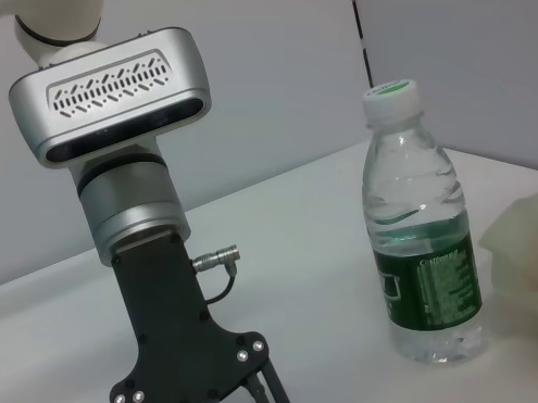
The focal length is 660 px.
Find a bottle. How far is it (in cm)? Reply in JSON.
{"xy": [421, 263], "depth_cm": 39.3}
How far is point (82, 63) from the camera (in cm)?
30.3
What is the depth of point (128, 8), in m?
0.786
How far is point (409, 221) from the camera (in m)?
0.387
